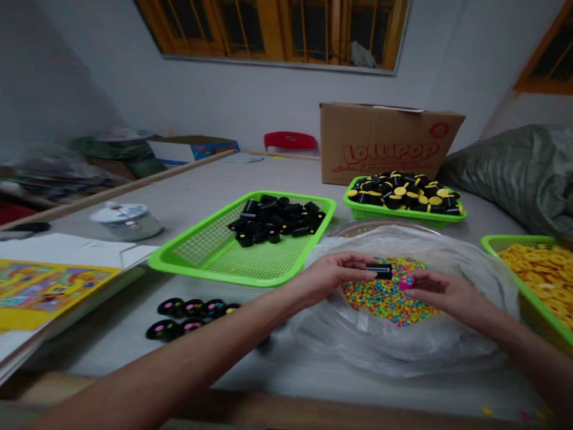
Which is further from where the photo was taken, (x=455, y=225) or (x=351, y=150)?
(x=351, y=150)

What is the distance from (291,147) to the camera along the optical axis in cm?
186.6

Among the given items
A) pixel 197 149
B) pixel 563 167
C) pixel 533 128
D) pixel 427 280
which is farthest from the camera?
pixel 197 149

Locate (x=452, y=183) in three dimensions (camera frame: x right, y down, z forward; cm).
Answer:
(77.9, -20.9, 72.7)

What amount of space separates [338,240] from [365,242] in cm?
5.8

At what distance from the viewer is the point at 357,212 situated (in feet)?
1.75

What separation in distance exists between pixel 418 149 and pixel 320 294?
697mm

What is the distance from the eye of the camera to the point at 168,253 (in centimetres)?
43.6

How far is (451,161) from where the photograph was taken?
69.7 centimetres

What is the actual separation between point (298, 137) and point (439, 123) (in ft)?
4.77

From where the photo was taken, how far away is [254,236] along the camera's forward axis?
20.91 inches

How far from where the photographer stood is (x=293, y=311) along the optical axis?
0.24 meters

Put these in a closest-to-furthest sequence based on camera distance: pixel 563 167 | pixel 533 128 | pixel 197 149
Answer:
pixel 563 167, pixel 533 128, pixel 197 149

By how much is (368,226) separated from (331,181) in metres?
0.44

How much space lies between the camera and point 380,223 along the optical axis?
435 millimetres

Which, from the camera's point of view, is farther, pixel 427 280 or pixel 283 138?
pixel 283 138

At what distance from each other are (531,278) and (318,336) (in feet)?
1.47

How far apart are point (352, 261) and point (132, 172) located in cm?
191.6

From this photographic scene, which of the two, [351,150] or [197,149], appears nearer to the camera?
[351,150]

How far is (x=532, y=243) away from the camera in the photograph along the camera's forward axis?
0.956 ft

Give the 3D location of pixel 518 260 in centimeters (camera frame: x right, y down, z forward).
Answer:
(50.8, 13.9, 28.6)

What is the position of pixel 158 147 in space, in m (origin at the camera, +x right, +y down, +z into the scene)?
(-0.805, -0.609, 1.682)

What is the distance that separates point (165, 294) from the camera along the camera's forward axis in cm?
44.7
